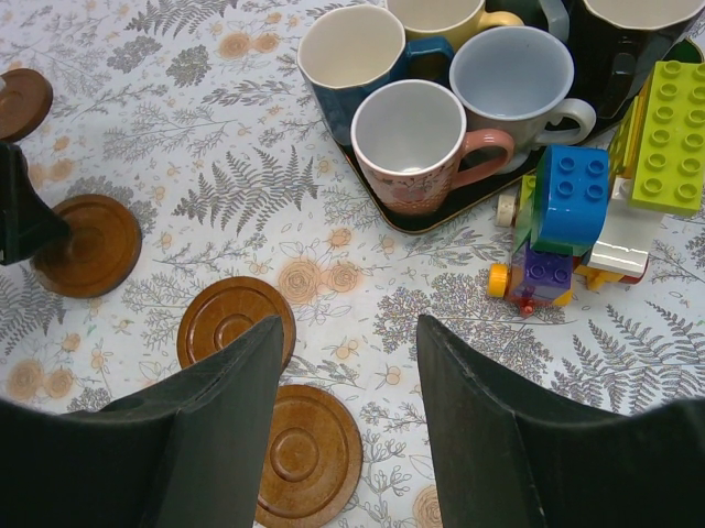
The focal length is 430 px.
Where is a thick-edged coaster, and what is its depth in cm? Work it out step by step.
Location: (86, 264)
Edge pixels: (69, 296), (110, 199)
Span in pixels = sqrt((110 - 69)^2 + (296 - 199)^2) = 105 px
Actual span: about 10.7 cm
Distance from the camera = focal length * actual span / span in pixels = 430 * 10.7 / 105 = 43.8 cm
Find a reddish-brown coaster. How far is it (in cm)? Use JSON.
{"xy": [28, 94], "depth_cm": 54.0}
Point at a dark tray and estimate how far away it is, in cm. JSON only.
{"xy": [684, 52], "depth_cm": 37.6}
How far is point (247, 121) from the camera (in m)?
0.47
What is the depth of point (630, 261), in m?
0.27
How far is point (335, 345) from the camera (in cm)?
37.3
